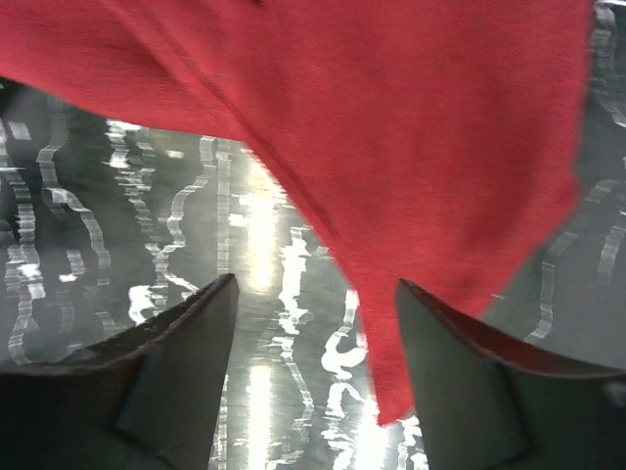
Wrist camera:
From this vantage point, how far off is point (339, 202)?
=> 7.3 in
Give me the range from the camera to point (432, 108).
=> 6.5 in
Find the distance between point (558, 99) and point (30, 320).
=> 13.8 in
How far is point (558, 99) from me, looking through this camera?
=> 6.1 in
